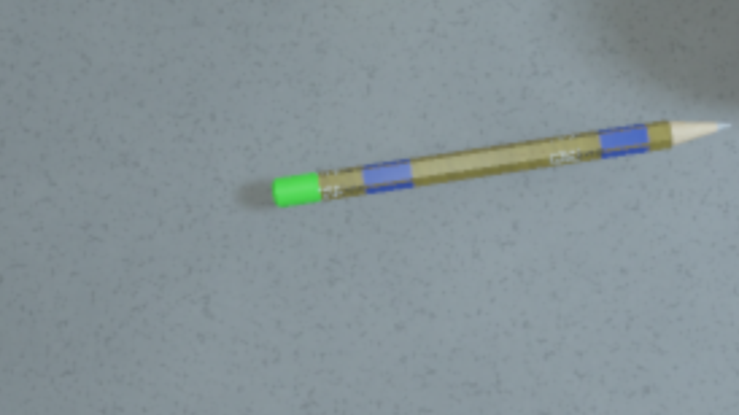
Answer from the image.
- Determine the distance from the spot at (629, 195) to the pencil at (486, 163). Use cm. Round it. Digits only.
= 4
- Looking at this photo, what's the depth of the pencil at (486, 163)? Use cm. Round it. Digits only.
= 28
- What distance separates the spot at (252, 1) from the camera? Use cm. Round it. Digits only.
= 30
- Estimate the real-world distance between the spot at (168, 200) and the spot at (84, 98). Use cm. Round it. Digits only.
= 4
